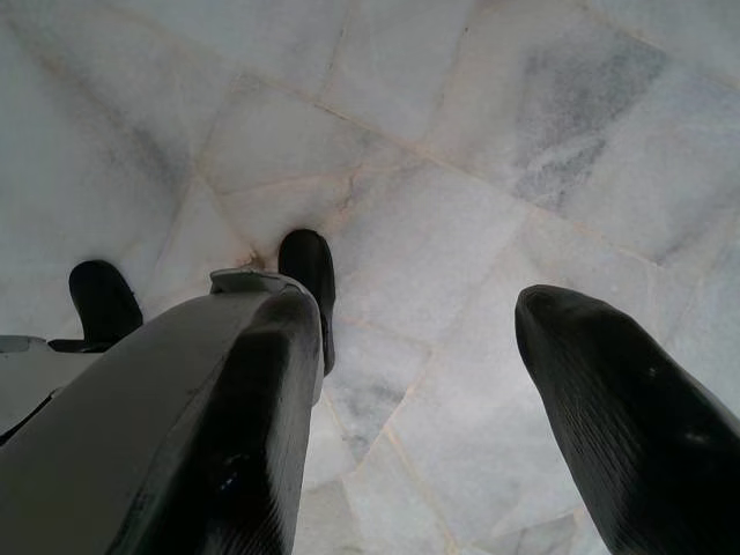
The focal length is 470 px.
At what distance from the camera does the pale marble floor at column 463, row 139 appear?
62.1 cm
What distance is point column 140, row 239 from the camera at?
62.6 cm
How far off is point column 172, row 242 from whoever took this picture?
62.7 cm
How far off is point column 407, row 490 from whoever took this picture?
67.8 cm
Along the viewing direction, how far away is point column 265, row 252?
63.1 cm
Estimate how far point column 407, row 490 lies from the pale marble floor at column 463, row 139 in the physical scene.
50.2 cm
Please tell me the depth of point column 9, row 272 as seen from the camera.
62.7 cm
